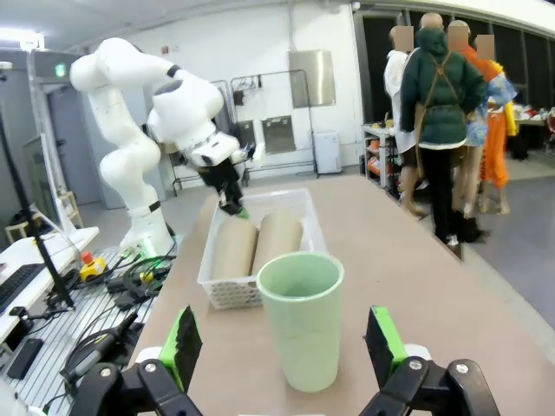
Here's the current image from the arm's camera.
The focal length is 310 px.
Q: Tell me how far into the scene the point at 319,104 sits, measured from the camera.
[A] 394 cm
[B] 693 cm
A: A
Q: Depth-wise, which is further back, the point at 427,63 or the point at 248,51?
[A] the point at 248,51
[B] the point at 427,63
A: A
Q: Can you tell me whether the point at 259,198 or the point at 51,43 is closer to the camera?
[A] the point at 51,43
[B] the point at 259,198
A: B
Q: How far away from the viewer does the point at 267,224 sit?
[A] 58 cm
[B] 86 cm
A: A
